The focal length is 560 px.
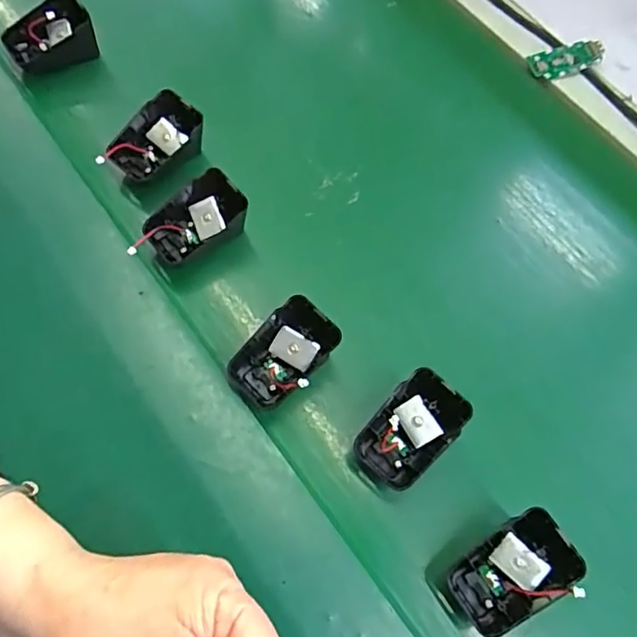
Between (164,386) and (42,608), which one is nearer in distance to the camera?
(42,608)

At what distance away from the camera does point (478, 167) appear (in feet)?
1.82

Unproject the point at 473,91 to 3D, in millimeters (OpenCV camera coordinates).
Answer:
(154, -226, 562)

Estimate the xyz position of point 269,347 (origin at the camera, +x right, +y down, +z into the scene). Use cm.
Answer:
(-3.2, 1.9, 37.0)

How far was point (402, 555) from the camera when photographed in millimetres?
340

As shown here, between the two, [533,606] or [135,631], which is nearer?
[135,631]

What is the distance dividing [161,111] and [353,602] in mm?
361

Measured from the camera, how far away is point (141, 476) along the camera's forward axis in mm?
340

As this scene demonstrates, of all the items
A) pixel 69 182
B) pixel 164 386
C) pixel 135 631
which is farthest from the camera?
pixel 69 182

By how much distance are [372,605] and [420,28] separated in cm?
52.4

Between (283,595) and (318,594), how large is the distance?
1.9 cm

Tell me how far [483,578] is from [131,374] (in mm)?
246

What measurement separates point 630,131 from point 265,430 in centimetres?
42.3

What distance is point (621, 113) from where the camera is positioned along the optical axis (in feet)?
1.68

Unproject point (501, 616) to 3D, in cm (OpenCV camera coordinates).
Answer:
(10.1, 16.5, 31.2)

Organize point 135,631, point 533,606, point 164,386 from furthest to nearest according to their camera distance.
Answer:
point 164,386 → point 533,606 → point 135,631

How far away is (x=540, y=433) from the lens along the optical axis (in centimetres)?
39.1

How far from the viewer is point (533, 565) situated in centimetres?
32.2

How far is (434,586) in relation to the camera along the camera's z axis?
33.1 cm

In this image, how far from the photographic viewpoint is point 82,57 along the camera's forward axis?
46.6 cm

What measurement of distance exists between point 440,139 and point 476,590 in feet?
1.39

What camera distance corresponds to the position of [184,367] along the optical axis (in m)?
0.37
